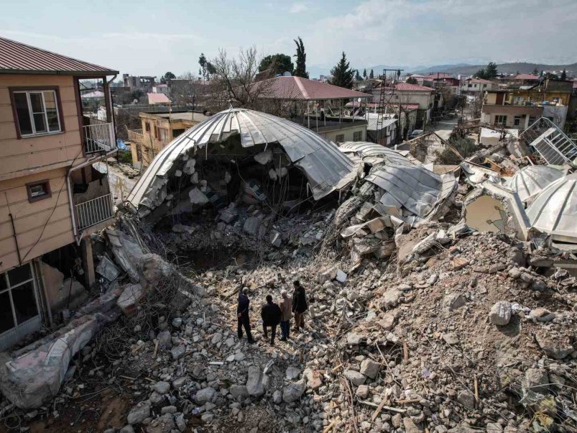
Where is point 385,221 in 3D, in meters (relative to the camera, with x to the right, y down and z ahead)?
(3.31, 0.16, 13.96)

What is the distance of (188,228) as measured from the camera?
713 inches

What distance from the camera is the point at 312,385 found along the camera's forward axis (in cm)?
909

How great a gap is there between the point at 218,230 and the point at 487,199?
10.7m

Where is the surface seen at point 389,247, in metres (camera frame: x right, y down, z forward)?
(3.29, 1.01, 13.31)

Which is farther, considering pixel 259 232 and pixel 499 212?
pixel 259 232

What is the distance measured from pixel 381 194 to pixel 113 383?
1084 centimetres

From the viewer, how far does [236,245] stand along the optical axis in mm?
17385

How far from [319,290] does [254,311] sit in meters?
2.06

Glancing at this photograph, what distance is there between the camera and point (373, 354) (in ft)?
30.4

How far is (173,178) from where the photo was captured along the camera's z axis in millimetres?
18673

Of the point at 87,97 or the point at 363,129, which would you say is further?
the point at 87,97

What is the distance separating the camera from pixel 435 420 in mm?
7637

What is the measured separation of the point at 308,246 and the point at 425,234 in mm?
4720

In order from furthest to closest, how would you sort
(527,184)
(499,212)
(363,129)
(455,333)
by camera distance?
1. (363,129)
2. (527,184)
3. (499,212)
4. (455,333)

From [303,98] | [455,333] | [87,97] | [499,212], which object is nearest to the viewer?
[455,333]

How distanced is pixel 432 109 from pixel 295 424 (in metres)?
66.9

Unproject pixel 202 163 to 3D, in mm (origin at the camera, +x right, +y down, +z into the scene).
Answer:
(-4132, -2531, 19582)

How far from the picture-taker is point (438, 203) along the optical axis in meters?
15.5

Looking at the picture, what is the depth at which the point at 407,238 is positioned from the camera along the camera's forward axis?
12.9 m

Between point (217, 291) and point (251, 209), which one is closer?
point (217, 291)

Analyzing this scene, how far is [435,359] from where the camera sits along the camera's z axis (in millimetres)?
8477

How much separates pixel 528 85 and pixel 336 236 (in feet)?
210
